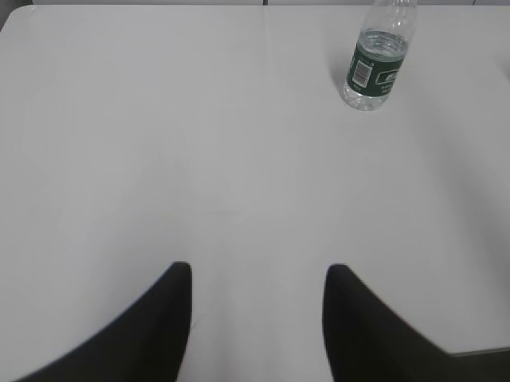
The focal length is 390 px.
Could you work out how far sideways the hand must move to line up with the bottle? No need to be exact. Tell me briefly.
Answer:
Should be 142 mm right.
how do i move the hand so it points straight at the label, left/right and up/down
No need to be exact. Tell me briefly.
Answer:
It needs 133 mm right and 16 mm up.
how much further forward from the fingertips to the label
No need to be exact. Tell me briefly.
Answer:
That'd be 381 mm.
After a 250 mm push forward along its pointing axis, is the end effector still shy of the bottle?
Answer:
Yes
